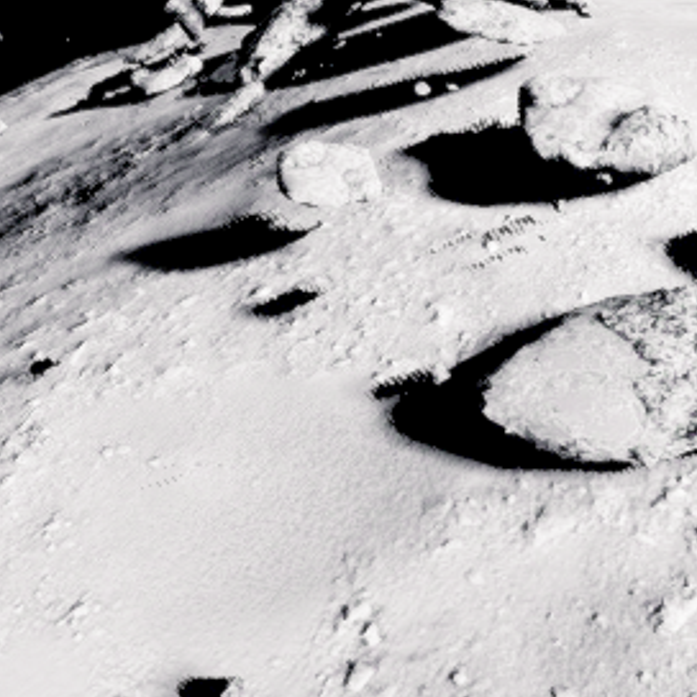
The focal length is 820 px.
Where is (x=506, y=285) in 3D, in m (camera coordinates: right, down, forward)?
(0.69, -0.29, 3.58)

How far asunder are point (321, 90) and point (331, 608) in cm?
592

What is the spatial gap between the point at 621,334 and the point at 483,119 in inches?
106

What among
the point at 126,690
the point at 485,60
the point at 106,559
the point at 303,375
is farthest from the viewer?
the point at 485,60

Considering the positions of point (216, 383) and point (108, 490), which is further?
point (216, 383)

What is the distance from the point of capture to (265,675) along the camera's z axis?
224 centimetres

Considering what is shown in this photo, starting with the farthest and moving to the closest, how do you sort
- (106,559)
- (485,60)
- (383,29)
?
(383,29) → (485,60) → (106,559)

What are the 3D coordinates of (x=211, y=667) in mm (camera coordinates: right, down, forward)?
(-363, 822, 2298)

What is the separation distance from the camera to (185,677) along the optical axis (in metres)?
2.28

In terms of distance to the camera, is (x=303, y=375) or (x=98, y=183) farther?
(x=98, y=183)

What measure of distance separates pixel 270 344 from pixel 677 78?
3467 mm

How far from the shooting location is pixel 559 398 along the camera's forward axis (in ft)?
8.65

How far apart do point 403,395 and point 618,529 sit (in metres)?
0.93

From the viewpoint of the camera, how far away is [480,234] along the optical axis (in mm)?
3965

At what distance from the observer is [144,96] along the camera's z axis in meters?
9.98

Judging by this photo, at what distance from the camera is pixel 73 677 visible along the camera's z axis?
7.74 ft

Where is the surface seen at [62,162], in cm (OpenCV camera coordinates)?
(-290, -192, 813)

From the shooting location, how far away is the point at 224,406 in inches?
127

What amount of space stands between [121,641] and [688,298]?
2158 mm

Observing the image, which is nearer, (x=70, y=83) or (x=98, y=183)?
(x=98, y=183)

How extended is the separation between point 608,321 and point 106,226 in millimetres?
3794

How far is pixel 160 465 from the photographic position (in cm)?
302

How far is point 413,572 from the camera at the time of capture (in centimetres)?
246
